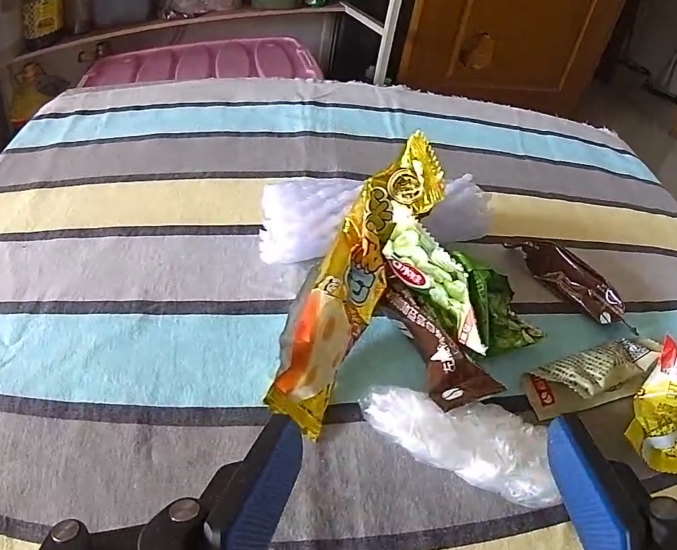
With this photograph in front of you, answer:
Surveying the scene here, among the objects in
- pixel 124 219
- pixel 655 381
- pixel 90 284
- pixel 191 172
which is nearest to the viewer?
pixel 655 381

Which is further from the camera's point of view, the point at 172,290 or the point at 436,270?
the point at 172,290

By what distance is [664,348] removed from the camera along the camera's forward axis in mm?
164

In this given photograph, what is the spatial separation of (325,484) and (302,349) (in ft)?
0.158

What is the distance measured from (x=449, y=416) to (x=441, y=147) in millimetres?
226

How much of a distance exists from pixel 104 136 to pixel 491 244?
0.285 m

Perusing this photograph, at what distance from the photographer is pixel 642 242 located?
26.1 centimetres

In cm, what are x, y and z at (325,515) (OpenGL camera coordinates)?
(-0.8, -8.1, -13.5)

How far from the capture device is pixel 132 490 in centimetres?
13.3

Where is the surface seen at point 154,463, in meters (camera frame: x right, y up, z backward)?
(-0.070, -0.066, -0.142)

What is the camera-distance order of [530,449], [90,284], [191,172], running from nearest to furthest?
[530,449]
[90,284]
[191,172]

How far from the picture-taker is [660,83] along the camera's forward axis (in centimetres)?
253.8

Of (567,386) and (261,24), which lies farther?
(261,24)

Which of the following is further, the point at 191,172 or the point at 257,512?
the point at 191,172

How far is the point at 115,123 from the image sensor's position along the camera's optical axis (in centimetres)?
30.4

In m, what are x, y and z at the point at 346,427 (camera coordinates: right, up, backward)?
(0.002, -0.056, -0.158)

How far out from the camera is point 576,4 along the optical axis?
3.529ft

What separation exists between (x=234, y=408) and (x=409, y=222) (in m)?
0.099

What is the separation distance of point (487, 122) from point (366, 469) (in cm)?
31.1

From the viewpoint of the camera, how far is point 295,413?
151 mm

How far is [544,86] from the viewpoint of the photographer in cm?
130.5

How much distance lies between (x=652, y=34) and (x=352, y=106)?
133.10 inches

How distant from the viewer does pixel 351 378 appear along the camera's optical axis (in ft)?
0.569
